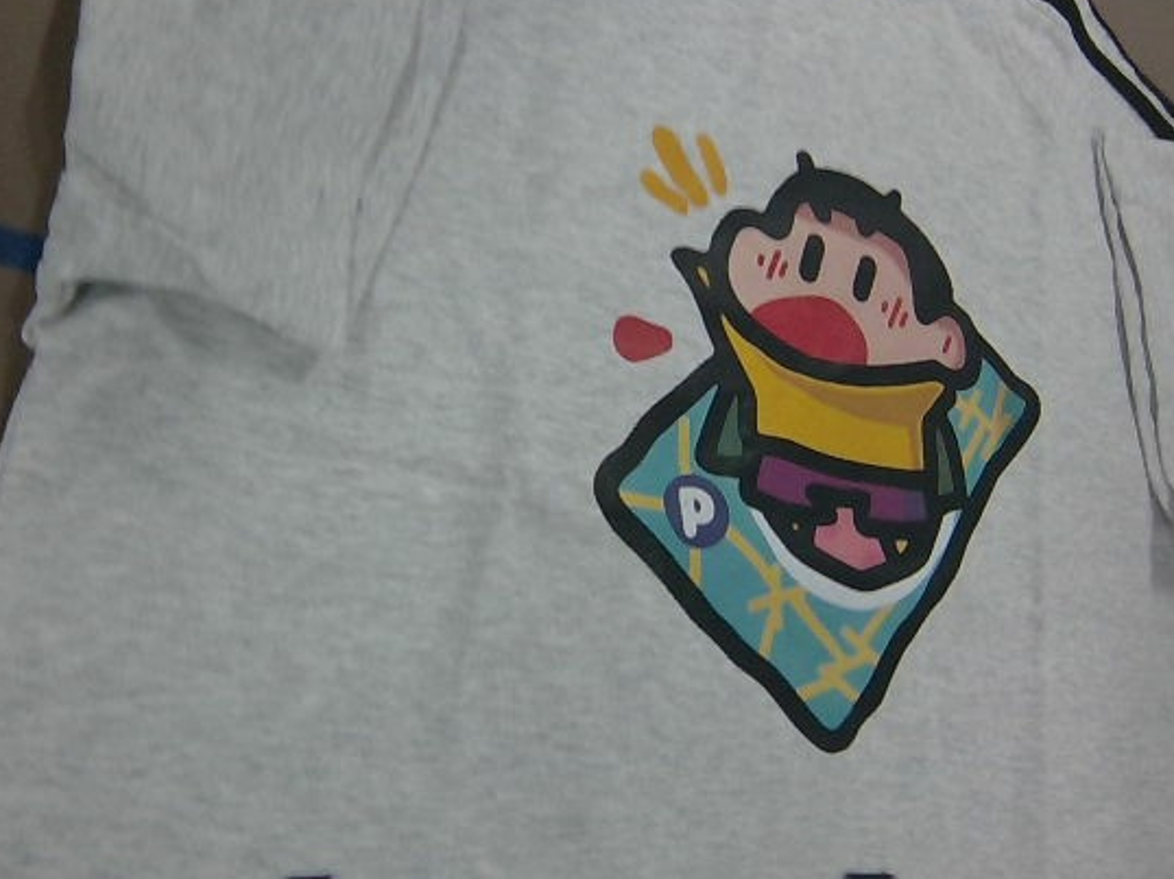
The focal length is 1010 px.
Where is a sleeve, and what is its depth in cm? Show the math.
Pixel: (1153, 182)
Endpoints: (1154, 140), (1154, 496)
Size in the image = 496 - 140 = 356 px
Real size ≈ 15.5 cm
Distance = focal length * real size / size in the image = 1010 * 15.5 / 356 = 44.0 cm
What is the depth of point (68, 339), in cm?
25.2
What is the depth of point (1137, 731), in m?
0.41
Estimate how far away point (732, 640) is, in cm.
32.5
